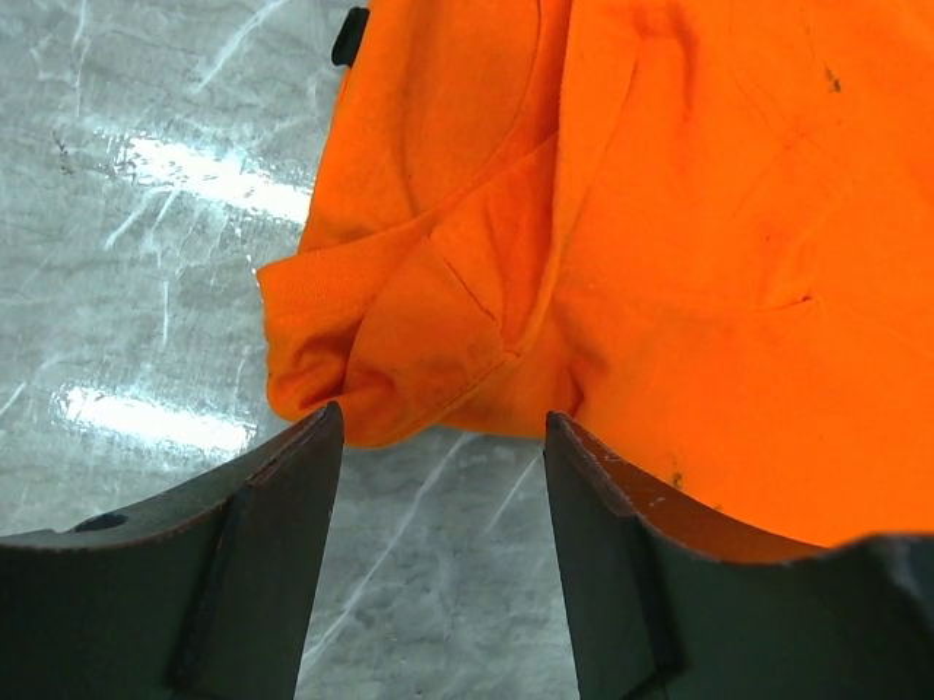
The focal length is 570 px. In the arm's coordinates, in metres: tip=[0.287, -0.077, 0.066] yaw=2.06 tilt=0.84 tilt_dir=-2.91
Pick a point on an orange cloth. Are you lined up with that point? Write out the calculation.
Orange cloth: at (644, 218)
Going straight down, the gripper lands at: (431, 412)
Offset right in the picture ≈ 0.088 m
Offset up in the picture ≈ 0.064 m
Picture right, in the arm's axes = (cos(yaw), sin(yaw)) = (cos(2.06), sin(2.06)) = (-0.470, 0.883)
Picture up, in the arm's axes = (-sin(yaw), cos(yaw)) = (-0.883, -0.470)
Move = offset right × picture right + offset up × picture up = 0.088 × (-0.470, 0.883) + 0.064 × (-0.883, -0.470) = (-0.098, 0.048) m
Target = tip + move = (0.287, -0.077) + (-0.098, 0.048) = (0.189, -0.029) m
Length of the move = √((-0.098)² + 0.048²) = 0.109 m
Lined up (within 0.02 m)? 0.109 ≥ 0.02, so no
